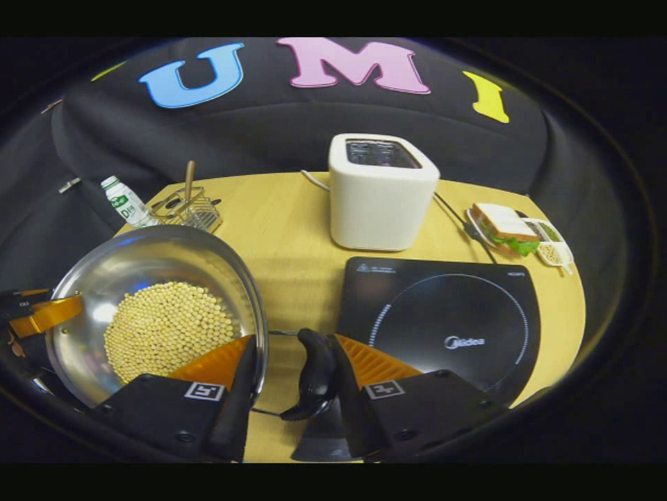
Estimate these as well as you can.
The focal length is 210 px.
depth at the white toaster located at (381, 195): 0.213 metres
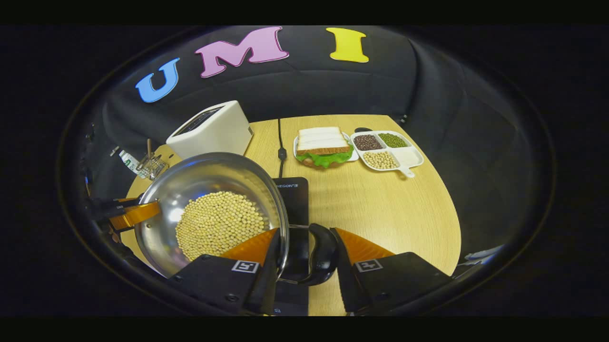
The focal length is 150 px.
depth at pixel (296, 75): 0.389 metres
